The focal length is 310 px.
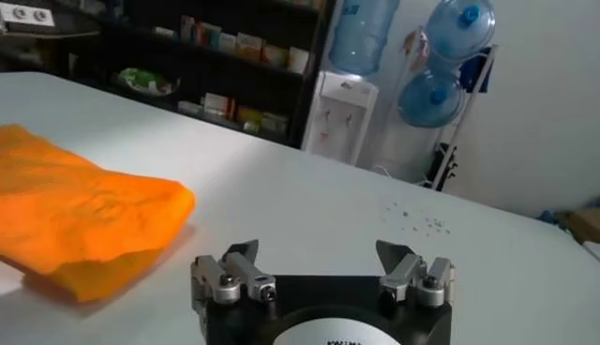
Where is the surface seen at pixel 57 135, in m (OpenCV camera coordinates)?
(-0.376, -0.059, 0.465)

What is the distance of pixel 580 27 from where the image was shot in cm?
151.3

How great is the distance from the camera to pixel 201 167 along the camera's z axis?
0.482 metres

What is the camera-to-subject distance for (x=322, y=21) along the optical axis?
1536 mm

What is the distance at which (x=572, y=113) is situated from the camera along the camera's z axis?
5.453 ft

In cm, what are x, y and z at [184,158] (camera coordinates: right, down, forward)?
(-19.3, -2.4, 49.6)

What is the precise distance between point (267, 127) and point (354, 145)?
0.580 metres

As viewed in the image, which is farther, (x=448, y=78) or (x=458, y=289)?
(x=448, y=78)

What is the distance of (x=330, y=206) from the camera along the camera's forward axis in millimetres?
467

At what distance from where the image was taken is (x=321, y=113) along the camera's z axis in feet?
5.067

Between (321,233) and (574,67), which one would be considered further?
(574,67)

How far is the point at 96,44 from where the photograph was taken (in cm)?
200.3

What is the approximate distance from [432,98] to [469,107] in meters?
0.228

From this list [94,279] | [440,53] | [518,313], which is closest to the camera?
[94,279]

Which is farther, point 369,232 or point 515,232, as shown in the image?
point 515,232

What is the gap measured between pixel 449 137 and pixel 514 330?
165.7cm

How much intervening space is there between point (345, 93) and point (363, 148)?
457mm

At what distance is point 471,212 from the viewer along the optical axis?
0.578 m

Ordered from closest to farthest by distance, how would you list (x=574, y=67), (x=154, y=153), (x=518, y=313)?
(x=518, y=313), (x=154, y=153), (x=574, y=67)

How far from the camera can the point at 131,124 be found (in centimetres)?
57.1

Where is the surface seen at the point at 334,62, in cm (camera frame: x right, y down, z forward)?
(15.6, -56.6, 155.8)

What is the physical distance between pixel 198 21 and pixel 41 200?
1876 mm

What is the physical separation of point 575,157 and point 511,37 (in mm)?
792
